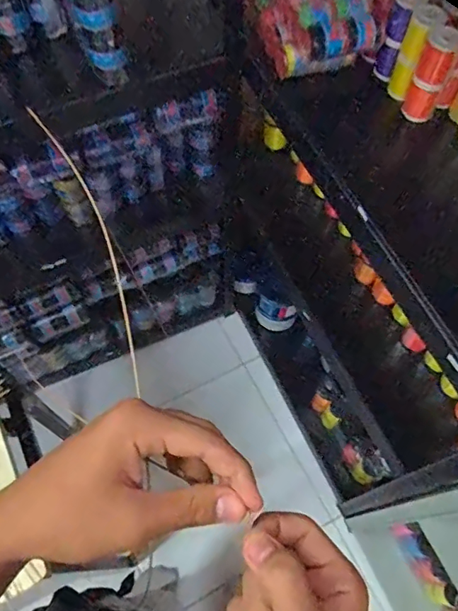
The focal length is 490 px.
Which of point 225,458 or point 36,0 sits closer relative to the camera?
point 225,458

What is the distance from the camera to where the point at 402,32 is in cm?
66.2

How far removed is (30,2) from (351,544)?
1319 millimetres

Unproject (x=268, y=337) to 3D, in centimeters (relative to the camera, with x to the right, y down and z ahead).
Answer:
(12.0, 9.8, 146.9)

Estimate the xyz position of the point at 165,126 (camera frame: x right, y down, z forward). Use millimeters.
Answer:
(-115, -324, 911)

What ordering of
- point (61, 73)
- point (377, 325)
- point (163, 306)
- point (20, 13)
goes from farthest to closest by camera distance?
point (163, 306)
point (377, 325)
point (61, 73)
point (20, 13)

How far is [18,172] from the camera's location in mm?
861

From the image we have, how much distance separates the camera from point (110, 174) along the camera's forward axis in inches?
37.18

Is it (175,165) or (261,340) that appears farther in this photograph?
(261,340)

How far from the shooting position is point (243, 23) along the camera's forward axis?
32.09 inches

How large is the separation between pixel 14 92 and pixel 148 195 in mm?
317

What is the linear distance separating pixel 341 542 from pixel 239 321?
67.7 centimetres

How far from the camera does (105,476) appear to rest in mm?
255

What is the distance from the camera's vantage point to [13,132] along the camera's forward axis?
80.2 centimetres

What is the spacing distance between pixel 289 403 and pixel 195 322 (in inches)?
14.73

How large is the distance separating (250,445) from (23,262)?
837 mm

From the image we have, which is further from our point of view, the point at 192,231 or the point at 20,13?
the point at 192,231

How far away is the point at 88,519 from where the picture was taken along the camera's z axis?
24.8cm

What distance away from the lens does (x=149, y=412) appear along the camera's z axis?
0.27 metres

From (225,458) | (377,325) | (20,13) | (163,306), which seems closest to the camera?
(225,458)

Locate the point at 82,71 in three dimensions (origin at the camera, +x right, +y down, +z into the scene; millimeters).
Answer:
(-238, -379, 824)

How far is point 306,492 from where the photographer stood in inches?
53.29

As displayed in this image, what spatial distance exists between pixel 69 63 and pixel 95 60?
0.16 meters
